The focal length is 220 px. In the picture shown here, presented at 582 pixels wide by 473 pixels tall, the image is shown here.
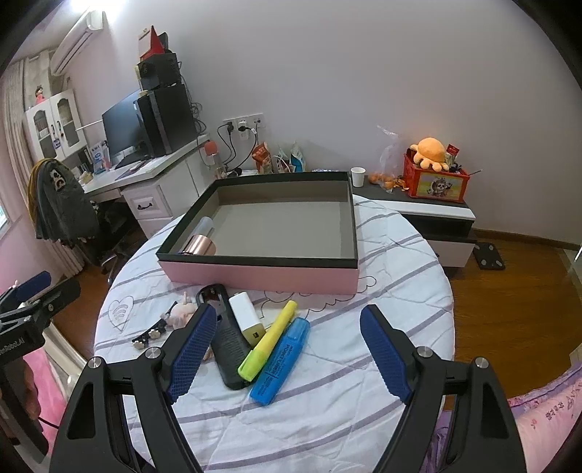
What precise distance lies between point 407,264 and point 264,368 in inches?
9.05

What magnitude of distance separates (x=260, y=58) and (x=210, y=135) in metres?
0.566

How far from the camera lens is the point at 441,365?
0.059 meters

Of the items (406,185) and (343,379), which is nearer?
(343,379)

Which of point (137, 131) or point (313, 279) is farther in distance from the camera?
point (137, 131)

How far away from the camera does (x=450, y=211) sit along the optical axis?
845mm

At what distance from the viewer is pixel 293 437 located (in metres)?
0.149

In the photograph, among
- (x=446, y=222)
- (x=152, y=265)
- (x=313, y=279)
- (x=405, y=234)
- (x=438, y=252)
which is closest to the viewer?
(x=313, y=279)

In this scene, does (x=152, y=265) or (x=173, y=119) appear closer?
(x=152, y=265)

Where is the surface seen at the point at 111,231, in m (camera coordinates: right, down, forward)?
(-1.173, -0.119, 1.155)

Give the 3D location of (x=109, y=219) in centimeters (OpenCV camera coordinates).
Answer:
(-117.8, -19.8, 113.7)

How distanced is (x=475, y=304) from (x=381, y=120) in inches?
43.32

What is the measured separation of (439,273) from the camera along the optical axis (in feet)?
0.867

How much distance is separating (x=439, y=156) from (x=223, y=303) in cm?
107.6

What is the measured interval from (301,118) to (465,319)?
1.354 metres

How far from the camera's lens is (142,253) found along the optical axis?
38.8 cm

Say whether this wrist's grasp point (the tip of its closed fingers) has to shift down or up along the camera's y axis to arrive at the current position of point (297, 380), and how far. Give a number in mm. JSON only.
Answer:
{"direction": "down", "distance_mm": 94}

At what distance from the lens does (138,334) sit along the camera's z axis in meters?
0.251

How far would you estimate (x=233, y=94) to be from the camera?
39.60 inches

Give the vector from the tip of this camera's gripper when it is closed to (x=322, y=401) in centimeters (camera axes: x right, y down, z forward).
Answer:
(3.3, 10.7, 4.5)

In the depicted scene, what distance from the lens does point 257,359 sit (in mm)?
193

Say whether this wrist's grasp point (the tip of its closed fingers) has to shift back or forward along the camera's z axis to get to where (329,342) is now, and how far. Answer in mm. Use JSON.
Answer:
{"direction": "forward", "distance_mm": 93}

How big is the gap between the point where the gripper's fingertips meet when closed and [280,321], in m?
0.107

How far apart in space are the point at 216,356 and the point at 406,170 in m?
1.169

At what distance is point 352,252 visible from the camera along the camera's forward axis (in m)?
0.309

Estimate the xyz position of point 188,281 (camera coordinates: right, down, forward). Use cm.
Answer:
(-14.8, 4.8, 31.2)

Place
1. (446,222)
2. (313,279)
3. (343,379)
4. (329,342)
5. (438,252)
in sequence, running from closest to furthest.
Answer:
(343,379) < (329,342) < (313,279) < (446,222) < (438,252)
